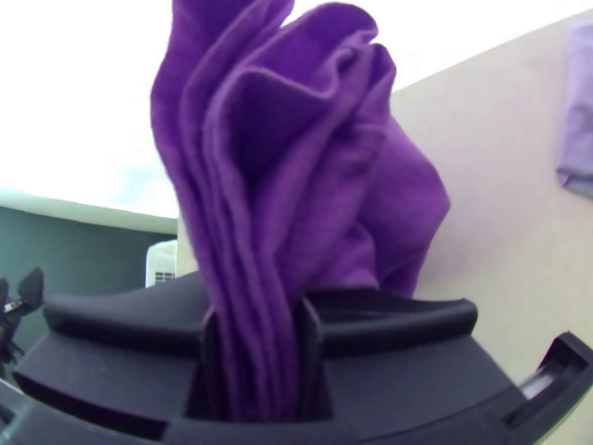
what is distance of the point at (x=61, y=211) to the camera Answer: 41.5 in
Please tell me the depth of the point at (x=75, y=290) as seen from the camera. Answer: 49.0 in
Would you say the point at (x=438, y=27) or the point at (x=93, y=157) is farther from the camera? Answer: the point at (x=93, y=157)
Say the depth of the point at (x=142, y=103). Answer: 15.6 in
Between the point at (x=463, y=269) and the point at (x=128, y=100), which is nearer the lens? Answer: the point at (x=463, y=269)
